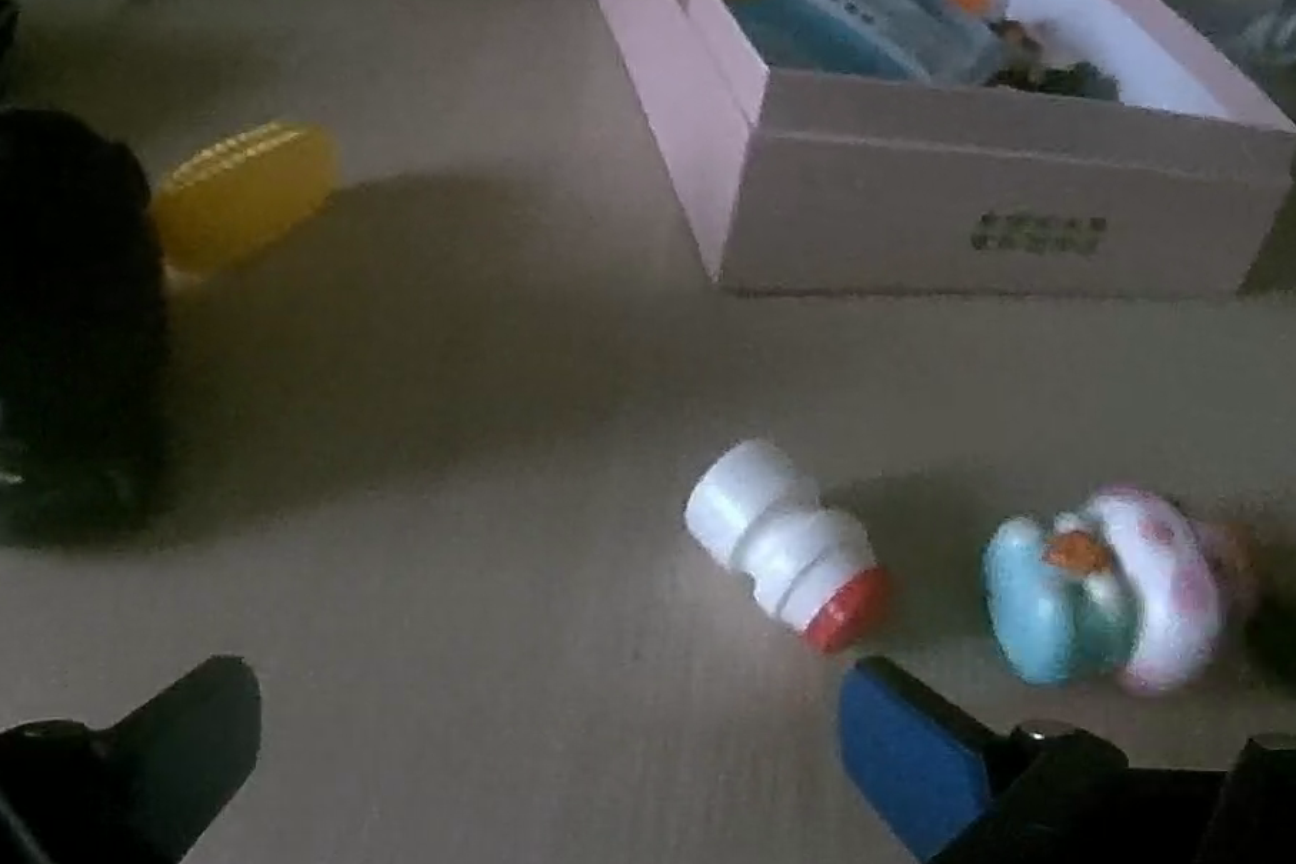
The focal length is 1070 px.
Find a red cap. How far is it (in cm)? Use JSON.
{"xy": [863, 601], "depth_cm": 19.4}
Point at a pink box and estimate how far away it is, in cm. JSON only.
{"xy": [808, 182], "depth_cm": 26.8}
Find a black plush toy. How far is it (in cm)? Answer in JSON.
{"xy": [13, 337], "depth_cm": 18.5}
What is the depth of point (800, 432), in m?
0.257
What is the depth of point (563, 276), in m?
0.290
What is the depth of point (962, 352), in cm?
28.2
